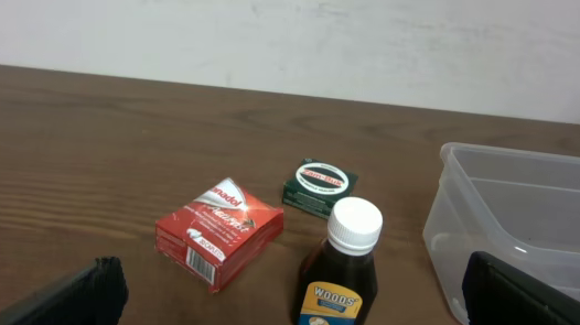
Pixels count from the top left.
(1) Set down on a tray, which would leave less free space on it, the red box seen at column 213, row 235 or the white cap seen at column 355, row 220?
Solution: The red box
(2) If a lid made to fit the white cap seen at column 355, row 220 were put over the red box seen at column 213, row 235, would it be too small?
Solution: Yes
